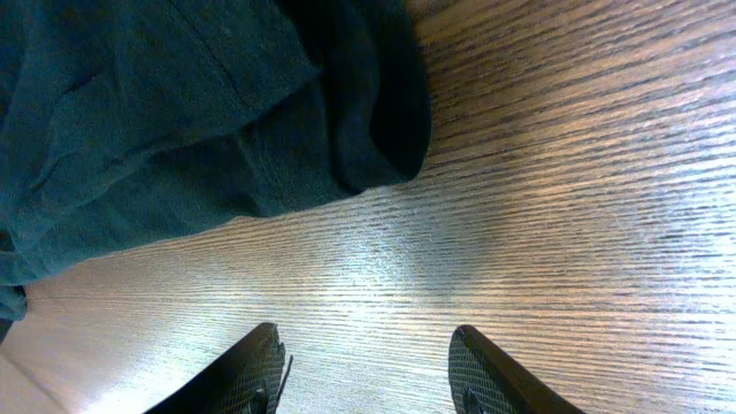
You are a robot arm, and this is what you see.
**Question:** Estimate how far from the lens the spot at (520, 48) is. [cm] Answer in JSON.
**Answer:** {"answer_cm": 6.7}

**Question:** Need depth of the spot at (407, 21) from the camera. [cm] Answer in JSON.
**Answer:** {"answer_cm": 7.2}

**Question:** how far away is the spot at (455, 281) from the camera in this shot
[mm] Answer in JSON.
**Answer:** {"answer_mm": 103}

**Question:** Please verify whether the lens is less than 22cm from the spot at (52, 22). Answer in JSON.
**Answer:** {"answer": true}

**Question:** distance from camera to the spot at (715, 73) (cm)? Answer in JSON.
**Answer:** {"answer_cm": 5.7}

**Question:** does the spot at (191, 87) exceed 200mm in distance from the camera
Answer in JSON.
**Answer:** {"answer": false}

